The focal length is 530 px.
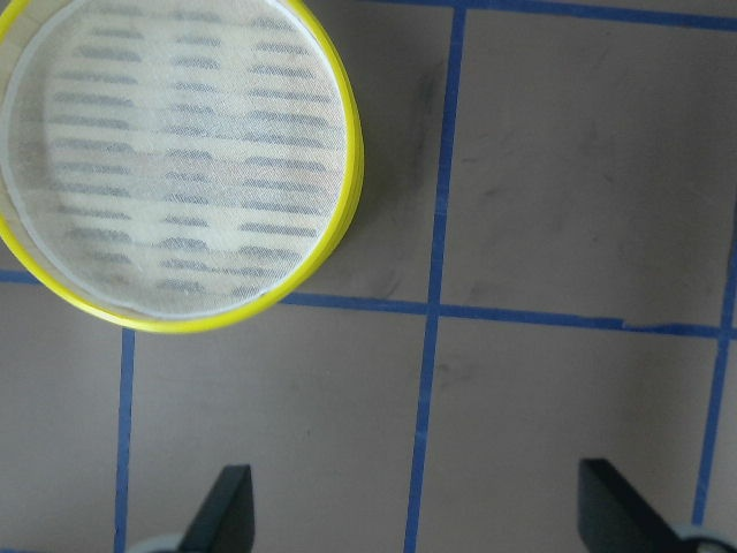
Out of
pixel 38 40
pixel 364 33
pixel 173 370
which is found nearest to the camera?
pixel 38 40

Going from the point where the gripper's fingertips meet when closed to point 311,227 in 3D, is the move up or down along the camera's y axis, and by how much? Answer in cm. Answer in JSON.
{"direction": "up", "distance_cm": 9.0}

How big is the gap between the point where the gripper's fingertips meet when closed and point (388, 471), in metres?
0.312

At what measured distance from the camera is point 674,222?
16.83 inches

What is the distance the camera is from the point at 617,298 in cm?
43.5

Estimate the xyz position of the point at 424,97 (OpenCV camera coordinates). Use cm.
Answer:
(3.8, -13.8, 41.7)

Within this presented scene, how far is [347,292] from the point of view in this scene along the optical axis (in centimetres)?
43.5

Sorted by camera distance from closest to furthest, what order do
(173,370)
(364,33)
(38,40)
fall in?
(38,40) < (364,33) < (173,370)

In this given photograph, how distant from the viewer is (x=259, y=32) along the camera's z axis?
335mm

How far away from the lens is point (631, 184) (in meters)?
0.424

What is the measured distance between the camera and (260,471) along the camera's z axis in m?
0.453

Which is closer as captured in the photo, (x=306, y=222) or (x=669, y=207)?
(x=306, y=222)

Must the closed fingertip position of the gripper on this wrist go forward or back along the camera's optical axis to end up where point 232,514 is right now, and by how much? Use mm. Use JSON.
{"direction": "back", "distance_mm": 35}

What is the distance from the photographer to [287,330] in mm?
439

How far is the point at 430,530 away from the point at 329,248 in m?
0.278

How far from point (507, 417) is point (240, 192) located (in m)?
0.282

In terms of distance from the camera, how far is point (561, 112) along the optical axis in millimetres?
418

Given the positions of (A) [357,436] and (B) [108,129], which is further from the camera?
(A) [357,436]

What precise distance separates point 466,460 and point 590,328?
151mm

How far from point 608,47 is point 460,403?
30.7 centimetres

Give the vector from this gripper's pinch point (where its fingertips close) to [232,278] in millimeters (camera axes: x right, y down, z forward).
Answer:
(-105, -57, 188)

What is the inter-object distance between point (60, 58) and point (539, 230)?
35.5cm

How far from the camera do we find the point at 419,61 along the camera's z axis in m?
0.414

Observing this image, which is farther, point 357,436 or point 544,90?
point 357,436

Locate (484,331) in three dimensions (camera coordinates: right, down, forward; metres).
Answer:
(0.090, 0.048, 0.438)

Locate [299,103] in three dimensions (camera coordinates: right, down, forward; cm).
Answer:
(-4.8, -10.9, 34.1)

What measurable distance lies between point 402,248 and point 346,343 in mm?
92
